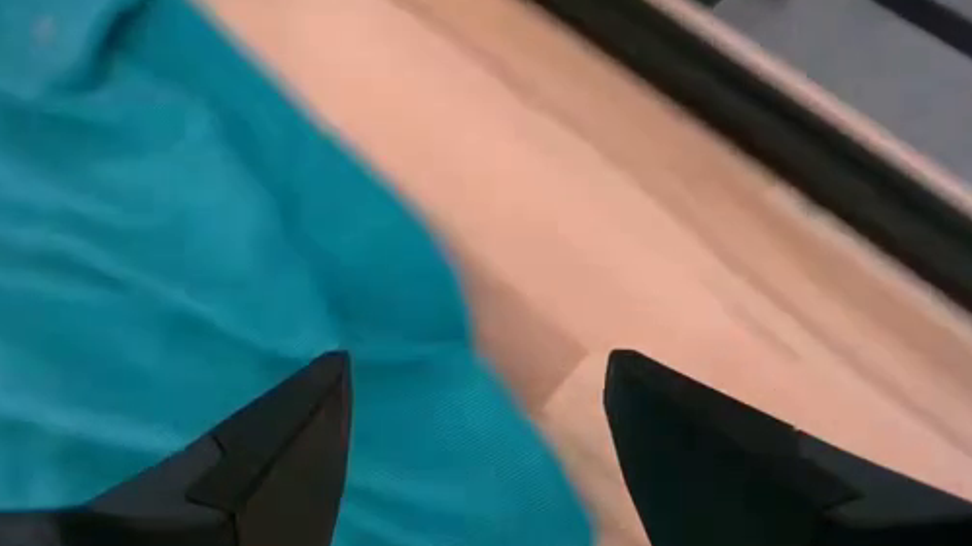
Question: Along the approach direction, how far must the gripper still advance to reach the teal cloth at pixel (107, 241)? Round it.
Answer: I'd say 0.14 m.

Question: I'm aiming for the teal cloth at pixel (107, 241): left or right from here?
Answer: Left, as far as I can tell.

